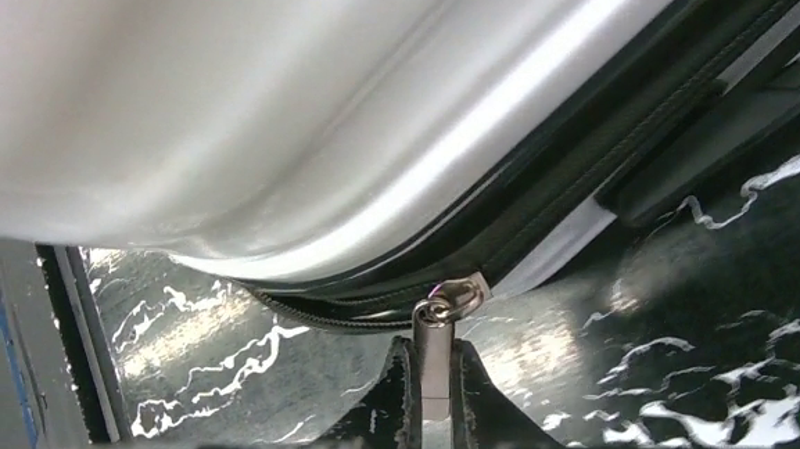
### Please find the distance between the metal zipper slider and the gripper's fingertips.
About 0.022 metres

